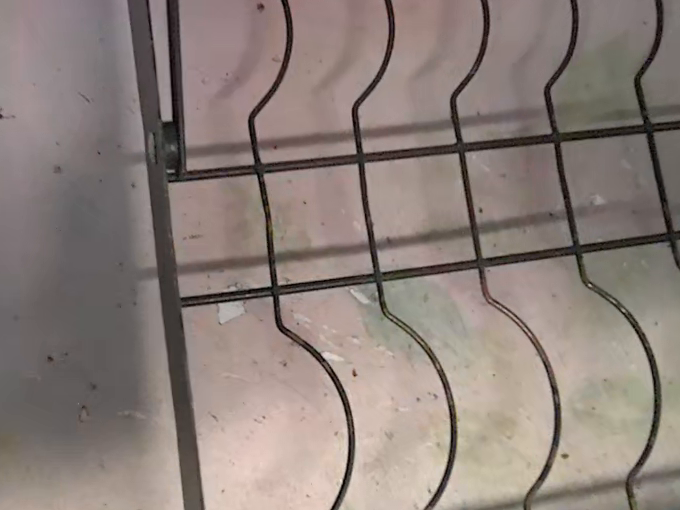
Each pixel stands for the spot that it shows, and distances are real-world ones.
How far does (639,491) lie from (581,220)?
91 mm

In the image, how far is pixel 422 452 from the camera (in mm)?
233

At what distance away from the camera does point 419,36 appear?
0.263 metres

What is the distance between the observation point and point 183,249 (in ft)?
0.744

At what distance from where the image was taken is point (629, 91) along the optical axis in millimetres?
283

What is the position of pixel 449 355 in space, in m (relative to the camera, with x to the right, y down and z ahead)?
(0.035, 0.034, 0.242)

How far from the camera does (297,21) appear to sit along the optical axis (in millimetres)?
255

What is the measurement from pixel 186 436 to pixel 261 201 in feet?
0.262

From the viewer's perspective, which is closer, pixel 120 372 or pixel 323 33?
pixel 120 372

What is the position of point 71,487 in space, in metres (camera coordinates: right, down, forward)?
(-0.087, 0.070, 0.200)

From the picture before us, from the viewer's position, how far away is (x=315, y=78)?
25.1 cm

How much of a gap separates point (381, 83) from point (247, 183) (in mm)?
60

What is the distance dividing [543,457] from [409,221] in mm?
89

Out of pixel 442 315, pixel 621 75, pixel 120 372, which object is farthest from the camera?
pixel 621 75

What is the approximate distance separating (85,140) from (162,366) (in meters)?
0.079

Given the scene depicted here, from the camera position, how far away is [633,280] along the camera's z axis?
0.266 metres

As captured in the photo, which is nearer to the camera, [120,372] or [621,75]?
[120,372]

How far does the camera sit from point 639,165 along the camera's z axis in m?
0.277

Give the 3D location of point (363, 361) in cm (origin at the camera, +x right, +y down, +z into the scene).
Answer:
(0.5, 3.5, 23.4)

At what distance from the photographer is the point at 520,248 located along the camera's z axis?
256 millimetres

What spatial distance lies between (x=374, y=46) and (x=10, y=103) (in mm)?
132

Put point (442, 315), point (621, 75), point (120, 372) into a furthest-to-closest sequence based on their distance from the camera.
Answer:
point (621, 75) → point (442, 315) → point (120, 372)

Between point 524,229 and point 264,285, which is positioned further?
point 524,229
